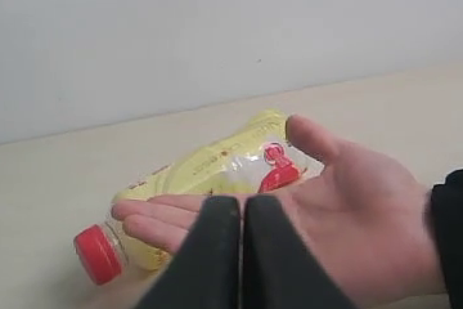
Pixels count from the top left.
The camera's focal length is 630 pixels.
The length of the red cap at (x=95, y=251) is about 3.9 cm.
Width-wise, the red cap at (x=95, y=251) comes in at 2.2 cm.
